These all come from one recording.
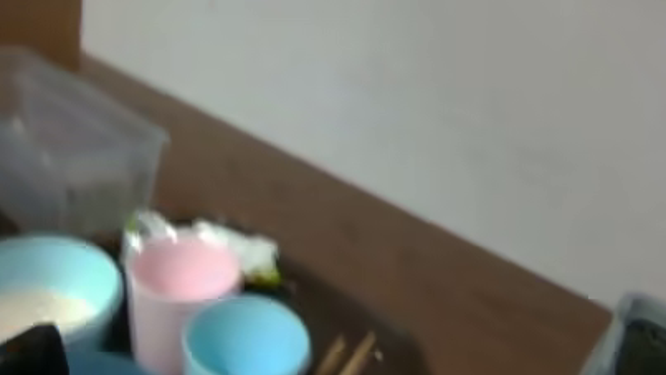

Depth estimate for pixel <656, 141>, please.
Approx. 0.541 meters
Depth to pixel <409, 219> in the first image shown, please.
Approx. 0.714 meters
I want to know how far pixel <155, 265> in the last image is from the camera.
Approx. 0.391 meters
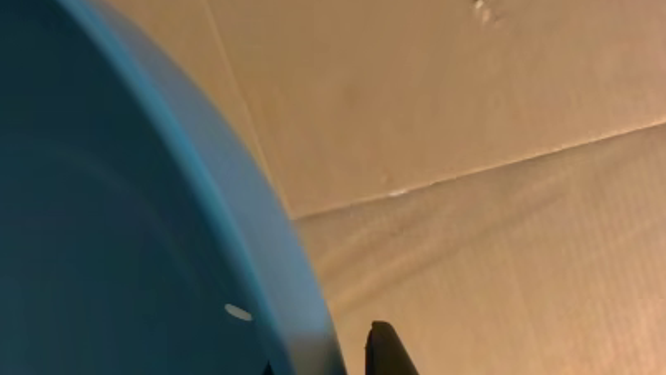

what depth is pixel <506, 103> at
Approx. 0.363 meters
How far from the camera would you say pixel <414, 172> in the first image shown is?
Approx. 0.711 meters
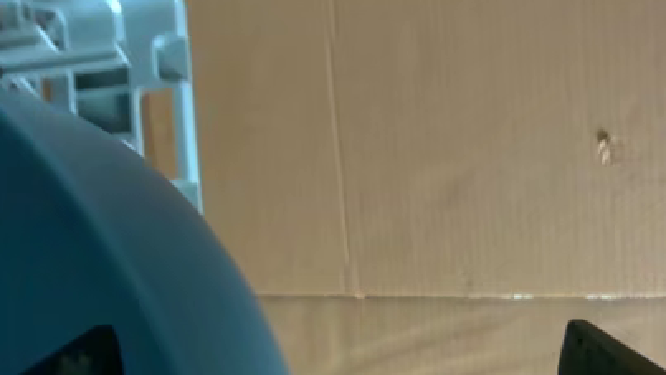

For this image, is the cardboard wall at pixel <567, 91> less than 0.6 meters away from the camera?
Yep
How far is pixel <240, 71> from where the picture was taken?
Approx. 0.449 meters
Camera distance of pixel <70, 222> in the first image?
Approx. 0.495 meters
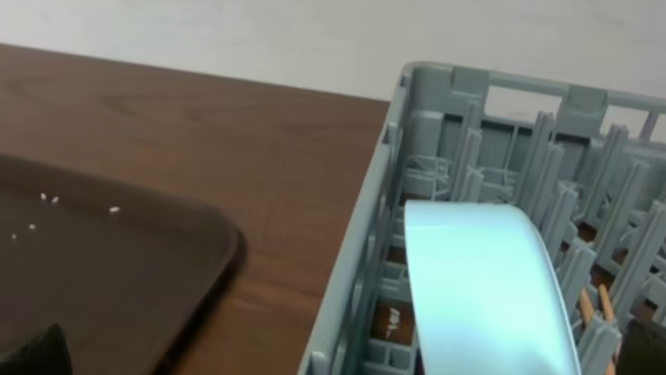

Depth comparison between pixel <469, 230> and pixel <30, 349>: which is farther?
Pixel <469, 230>
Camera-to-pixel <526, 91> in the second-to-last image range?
Approx. 0.382 meters
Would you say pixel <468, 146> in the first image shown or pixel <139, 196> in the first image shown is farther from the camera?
Pixel <468, 146> in the first image shown
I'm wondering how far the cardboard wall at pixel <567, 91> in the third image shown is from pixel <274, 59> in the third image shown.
Approx. 0.226 meters
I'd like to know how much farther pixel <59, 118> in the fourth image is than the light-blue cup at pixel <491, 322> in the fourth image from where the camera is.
Approx. 0.344 meters
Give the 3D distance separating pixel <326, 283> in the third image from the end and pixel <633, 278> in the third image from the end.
Approx. 0.229 meters
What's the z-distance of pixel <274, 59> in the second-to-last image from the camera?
Approx. 0.438 meters
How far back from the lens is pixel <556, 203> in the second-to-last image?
Approx. 0.386 meters
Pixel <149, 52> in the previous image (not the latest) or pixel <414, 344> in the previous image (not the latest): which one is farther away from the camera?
Pixel <414, 344> in the previous image (not the latest)
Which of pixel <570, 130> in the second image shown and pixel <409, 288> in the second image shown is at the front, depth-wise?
Pixel <570, 130> in the second image shown
